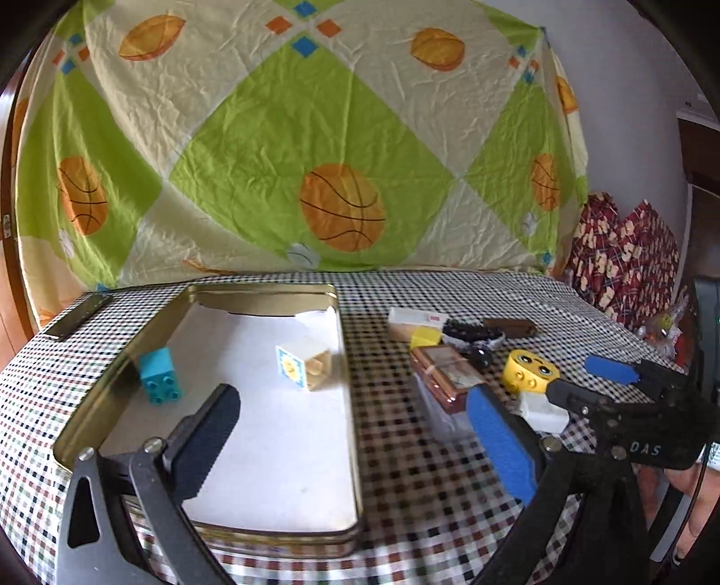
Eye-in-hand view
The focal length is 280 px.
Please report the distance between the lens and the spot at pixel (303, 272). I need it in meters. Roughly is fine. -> About 0.52 m.
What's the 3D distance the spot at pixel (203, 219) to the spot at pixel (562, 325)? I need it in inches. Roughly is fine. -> About 26 in.
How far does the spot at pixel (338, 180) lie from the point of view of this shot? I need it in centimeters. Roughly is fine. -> About 43 cm.
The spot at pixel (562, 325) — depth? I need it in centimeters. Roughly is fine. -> About 38 cm.
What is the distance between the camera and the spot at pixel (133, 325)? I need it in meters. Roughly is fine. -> About 0.30 m.
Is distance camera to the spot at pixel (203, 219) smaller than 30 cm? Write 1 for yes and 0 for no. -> 0
